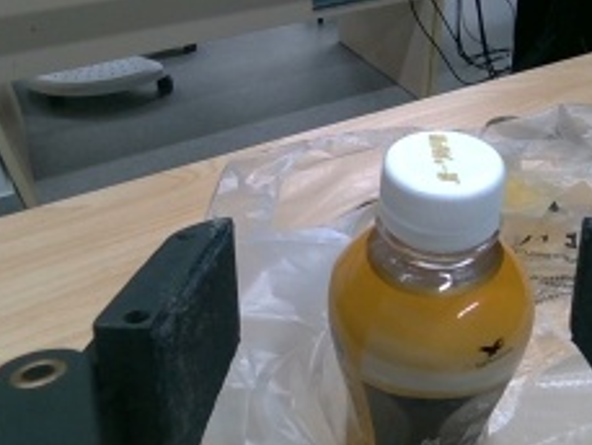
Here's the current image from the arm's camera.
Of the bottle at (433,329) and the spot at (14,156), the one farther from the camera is the spot at (14,156).
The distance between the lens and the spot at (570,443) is 15.8 cm.
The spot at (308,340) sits 20.6 cm from the camera.
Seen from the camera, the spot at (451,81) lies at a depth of 177.4 cm.
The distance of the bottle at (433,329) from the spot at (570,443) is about 6.3 cm.
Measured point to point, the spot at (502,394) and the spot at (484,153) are 7.3 cm apart.
